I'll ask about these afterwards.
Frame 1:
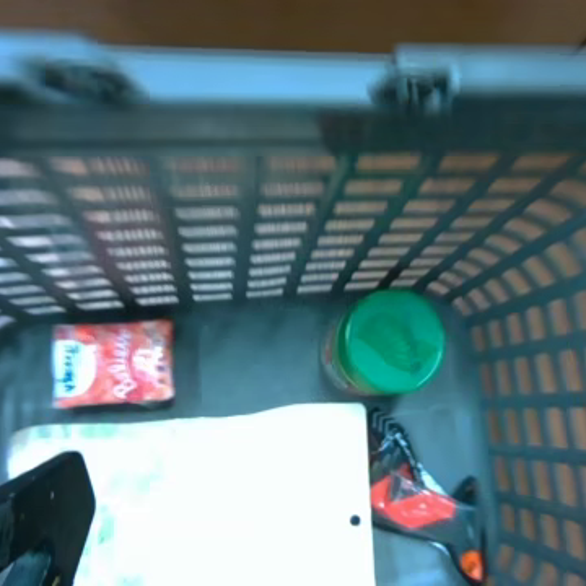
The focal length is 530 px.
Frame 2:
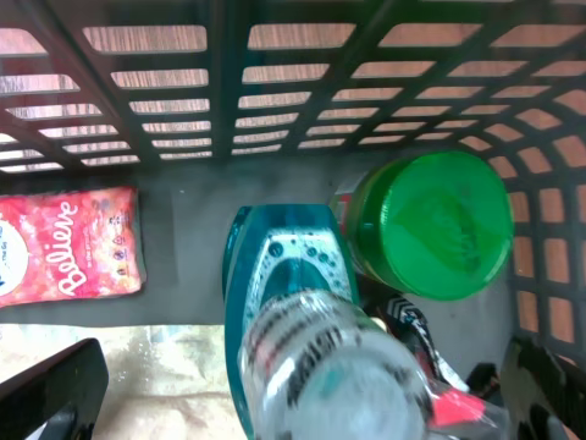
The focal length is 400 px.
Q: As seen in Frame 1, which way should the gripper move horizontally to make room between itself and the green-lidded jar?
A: Left
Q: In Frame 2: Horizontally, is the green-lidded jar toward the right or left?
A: Right
